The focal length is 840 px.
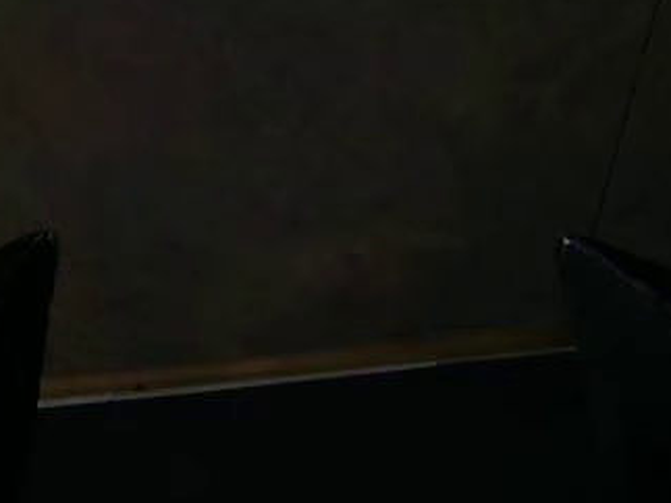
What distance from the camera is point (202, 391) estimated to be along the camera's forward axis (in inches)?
35.40

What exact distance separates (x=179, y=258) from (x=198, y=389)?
23.1 centimetres

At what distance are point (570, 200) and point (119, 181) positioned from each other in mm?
365

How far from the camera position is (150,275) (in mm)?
731

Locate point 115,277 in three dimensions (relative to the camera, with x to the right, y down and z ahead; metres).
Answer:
(-0.195, 0.022, 0.728)

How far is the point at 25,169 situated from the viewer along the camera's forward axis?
600mm

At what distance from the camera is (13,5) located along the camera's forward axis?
0.48 metres

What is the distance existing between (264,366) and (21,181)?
36.6 cm

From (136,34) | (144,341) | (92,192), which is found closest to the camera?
(136,34)

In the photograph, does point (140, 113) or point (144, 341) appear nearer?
point (140, 113)

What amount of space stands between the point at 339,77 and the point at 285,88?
38 mm

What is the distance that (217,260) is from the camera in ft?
2.37

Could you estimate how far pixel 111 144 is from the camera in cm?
58.8

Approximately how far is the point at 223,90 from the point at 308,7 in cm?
8.8

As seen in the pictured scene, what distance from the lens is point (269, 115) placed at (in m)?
0.58

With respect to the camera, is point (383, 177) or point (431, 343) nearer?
point (383, 177)

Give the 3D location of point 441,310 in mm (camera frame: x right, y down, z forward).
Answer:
(98, 53, 831)

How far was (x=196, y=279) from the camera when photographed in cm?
74.2

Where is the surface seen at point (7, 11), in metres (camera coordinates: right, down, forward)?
(-0.203, -0.148, 0.481)

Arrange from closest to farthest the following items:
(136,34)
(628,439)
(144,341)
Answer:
(628,439) → (136,34) → (144,341)

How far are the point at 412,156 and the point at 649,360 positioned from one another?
55.3 centimetres

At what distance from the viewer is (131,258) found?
2.321ft
